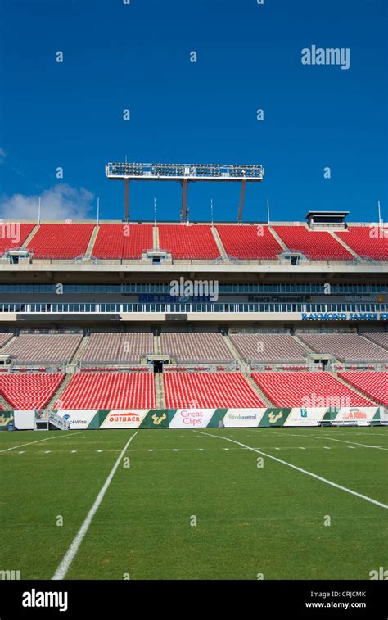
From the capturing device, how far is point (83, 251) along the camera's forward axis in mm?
52375

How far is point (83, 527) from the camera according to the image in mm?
7156

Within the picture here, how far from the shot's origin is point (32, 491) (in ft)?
31.9

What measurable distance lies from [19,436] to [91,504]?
17.1m

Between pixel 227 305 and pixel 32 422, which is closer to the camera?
pixel 32 422

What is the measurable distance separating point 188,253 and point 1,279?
1836 centimetres

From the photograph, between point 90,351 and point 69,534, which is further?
point 90,351

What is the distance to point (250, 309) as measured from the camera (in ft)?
166

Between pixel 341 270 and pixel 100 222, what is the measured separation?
28850 millimetres

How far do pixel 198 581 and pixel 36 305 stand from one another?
155 ft

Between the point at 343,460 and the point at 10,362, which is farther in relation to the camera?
the point at 10,362

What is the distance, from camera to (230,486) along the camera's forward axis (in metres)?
10.2

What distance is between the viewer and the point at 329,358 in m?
45.1

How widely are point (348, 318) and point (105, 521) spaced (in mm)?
46345

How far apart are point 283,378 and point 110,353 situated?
1484cm

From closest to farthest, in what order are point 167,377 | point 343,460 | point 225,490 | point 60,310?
1. point 225,490
2. point 343,460
3. point 167,377
4. point 60,310

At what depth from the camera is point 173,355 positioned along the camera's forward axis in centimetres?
4472

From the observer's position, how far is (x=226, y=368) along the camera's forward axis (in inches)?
1709

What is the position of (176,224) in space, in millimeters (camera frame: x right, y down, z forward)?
(-2116, -10332, 62438)

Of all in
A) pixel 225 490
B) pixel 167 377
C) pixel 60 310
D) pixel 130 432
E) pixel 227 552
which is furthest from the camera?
pixel 60 310

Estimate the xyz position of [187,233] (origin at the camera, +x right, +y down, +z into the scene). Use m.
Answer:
(-0.70, -8.81, 59.47)

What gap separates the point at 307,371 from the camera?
4325 cm

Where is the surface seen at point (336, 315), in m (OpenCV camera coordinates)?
(13.95, 0.56, 50.72)
